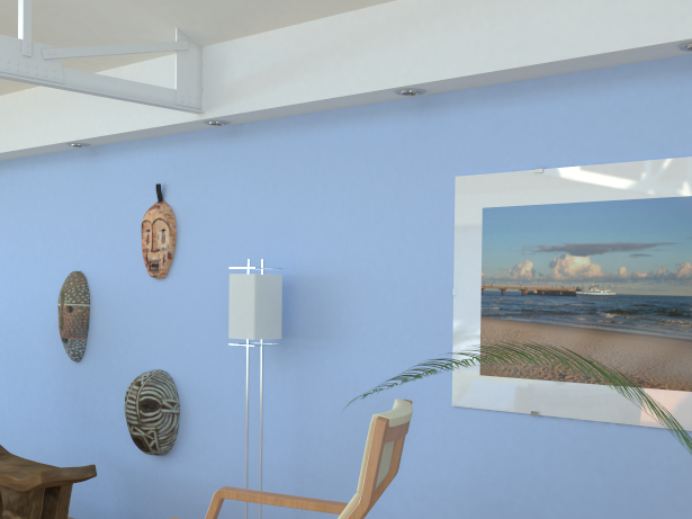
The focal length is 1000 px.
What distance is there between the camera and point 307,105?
14.7 feet

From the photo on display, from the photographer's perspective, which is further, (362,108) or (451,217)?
(362,108)

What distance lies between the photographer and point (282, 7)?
4359 millimetres

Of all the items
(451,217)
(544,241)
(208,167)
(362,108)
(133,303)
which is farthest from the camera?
(133,303)

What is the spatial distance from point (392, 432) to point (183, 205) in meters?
2.41

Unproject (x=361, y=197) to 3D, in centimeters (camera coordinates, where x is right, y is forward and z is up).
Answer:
(7, 444, 27)

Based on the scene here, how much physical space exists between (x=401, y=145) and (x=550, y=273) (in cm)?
92

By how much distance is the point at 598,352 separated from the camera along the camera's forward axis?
3.65m

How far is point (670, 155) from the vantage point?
351 cm

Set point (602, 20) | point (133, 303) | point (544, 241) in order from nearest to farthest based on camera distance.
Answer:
point (602, 20) < point (544, 241) < point (133, 303)

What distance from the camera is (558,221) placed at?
12.4 feet

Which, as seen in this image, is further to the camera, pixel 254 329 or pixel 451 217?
pixel 254 329

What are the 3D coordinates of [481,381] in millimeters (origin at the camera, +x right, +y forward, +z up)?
(540, 3985, -487)

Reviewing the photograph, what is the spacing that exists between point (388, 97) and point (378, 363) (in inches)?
44.9

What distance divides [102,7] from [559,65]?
2266mm

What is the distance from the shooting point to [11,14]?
16.6 feet

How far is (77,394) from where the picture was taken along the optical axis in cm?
587

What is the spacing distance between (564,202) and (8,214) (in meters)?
4.01

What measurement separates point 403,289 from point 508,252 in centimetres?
54

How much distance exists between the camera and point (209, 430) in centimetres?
507

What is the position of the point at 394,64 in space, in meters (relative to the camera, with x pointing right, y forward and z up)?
(0.19, 4.08, 0.78)

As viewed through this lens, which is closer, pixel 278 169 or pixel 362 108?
pixel 362 108

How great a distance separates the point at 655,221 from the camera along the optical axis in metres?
3.53
